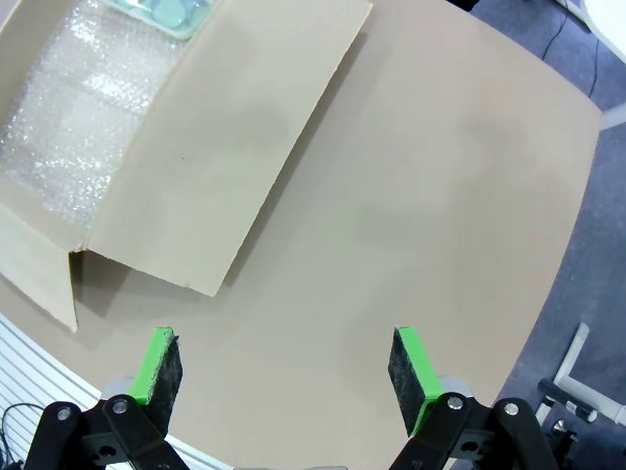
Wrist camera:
Let me know whether the spot at (x=495, y=325) is farther from the camera than 6.5 in.
Yep.
Let me know whether the spot at (x=98, y=140) is farther from the camera than 7 in.
Yep.
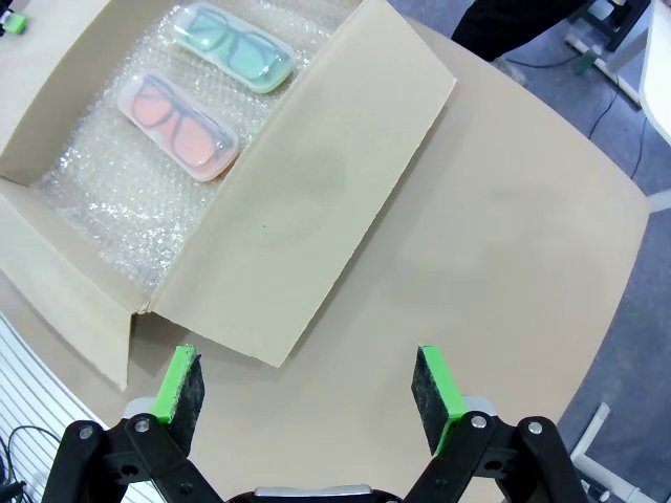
Let me know whether the spot at (x=206, y=278) is farther from the camera than 9 in.
Yep.
Let me know whether the spot at (x=501, y=139) is farther from the camera than 20 in.
Nope.
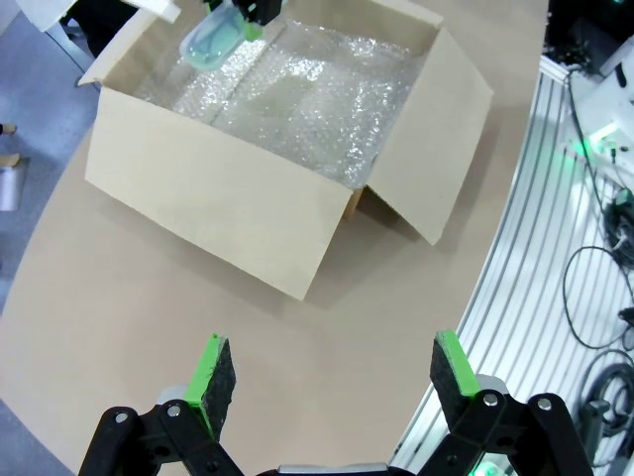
Let me know whether the spot at (x=617, y=191) is farther from the camera than 10 in.
Yep.
Let me know whether the spot at (x=572, y=34) is farther from the camera than 40 in.
Yep.
